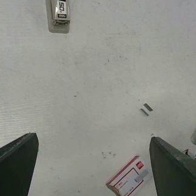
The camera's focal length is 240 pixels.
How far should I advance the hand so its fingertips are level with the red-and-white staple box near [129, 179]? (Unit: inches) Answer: About 2.8 in along the axis.
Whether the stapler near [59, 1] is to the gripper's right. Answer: no
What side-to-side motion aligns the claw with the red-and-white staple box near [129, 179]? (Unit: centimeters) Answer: Around 4.6 cm right.
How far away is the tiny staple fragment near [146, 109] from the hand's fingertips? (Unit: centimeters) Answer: My estimate: 26.7 cm.
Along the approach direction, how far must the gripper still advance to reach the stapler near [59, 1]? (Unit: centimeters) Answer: About 26.1 cm along the axis.
